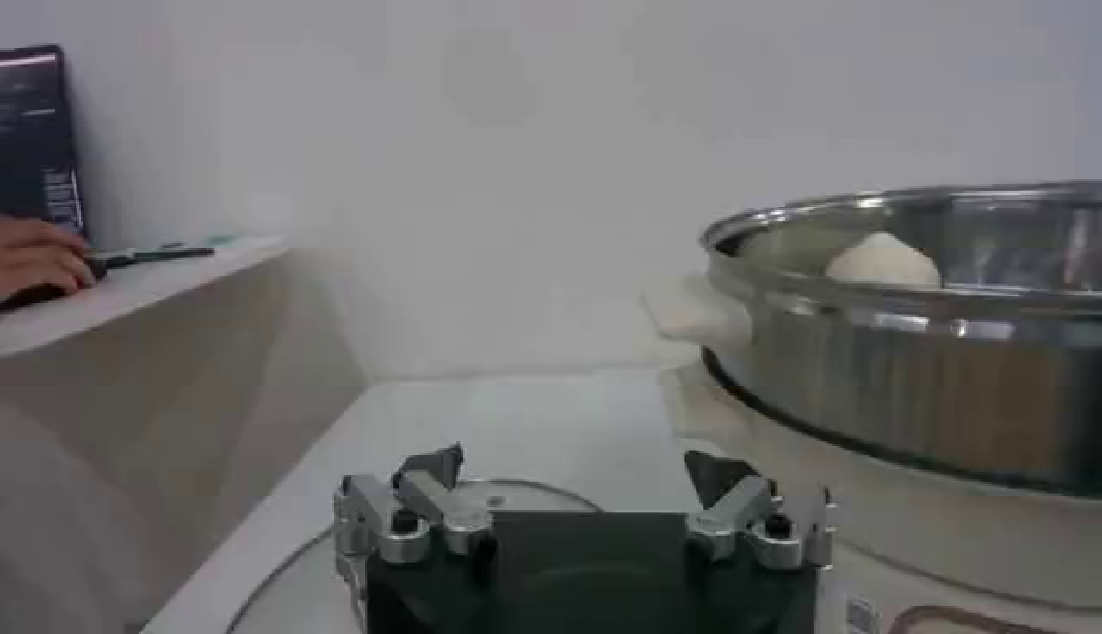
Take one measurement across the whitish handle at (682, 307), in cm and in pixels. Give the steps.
Physical size ≈ 5.7 cm
Edge pixels: (645, 304), (750, 313)
Size in the image = sqrt((750 - 645)^2 + (313 - 304)^2) = 105 px
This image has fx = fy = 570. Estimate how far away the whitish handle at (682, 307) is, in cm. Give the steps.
Depth = focal length * physical size / size in the image = 570 * 5.7 / 105 = 30.9 cm
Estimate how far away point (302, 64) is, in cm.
66.6
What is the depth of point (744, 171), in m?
0.643
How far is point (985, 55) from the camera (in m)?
0.573
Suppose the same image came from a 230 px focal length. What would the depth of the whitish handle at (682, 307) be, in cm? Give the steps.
Depth = focal length * physical size / size in the image = 230 * 5.7 / 105 = 12.5 cm
